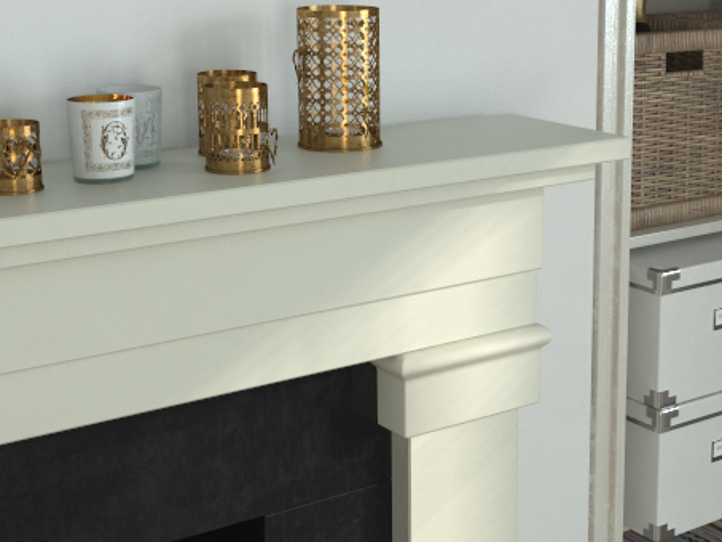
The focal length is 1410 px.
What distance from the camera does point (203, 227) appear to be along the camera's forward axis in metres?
1.25

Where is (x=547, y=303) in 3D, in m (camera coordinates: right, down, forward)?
(0.23, 0.04, 1.76)

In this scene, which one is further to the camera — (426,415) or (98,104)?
(426,415)

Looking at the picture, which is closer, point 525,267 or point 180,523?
point 180,523

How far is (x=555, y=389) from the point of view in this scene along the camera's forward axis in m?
1.80

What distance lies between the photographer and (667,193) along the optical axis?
196 cm

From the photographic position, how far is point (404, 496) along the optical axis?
5.00ft

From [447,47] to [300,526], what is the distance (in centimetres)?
55

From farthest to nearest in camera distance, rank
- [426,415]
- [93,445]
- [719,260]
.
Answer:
[719,260]
[426,415]
[93,445]

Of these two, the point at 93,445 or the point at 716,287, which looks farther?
the point at 716,287

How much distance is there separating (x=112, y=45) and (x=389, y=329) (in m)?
0.39

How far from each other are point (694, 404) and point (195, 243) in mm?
882

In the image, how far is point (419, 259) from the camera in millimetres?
1426

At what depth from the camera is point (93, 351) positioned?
4.13ft

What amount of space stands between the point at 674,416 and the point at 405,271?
2.06ft

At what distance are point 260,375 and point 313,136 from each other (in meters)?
0.24

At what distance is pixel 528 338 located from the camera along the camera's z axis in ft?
5.00

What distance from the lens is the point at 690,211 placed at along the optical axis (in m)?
1.97

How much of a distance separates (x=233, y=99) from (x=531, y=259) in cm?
40

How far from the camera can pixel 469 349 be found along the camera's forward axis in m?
1.48

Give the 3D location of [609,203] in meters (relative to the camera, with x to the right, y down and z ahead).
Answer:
(0.32, -0.09, 1.78)

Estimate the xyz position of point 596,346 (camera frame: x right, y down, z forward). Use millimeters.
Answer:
(305, 98, 1823)

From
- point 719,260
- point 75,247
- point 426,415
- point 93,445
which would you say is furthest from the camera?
point 719,260
